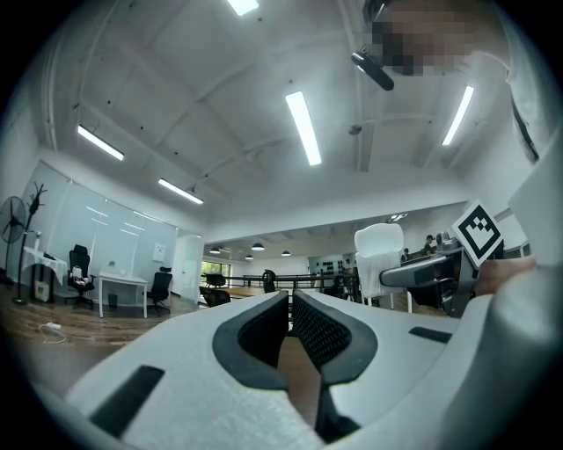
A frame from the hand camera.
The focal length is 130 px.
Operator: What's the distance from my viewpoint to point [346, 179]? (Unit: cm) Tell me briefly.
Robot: The depth of point [346, 179] is 301.9 centimeters.
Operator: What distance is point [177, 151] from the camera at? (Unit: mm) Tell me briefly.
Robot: From where the picture was taken, point [177, 151] is about 2400 millimeters away.
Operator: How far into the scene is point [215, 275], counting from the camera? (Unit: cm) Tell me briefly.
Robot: Relative to the camera, point [215, 275] sits at a depth of 139.6 centimeters.
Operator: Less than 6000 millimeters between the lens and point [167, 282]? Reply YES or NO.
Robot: YES
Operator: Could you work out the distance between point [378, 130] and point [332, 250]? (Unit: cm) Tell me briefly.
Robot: The 3D distance between point [378, 130] and point [332, 250] comes to 406.7 centimeters.
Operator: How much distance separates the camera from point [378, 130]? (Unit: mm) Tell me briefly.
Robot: Point [378, 130] is at a depth of 1995 millimeters.
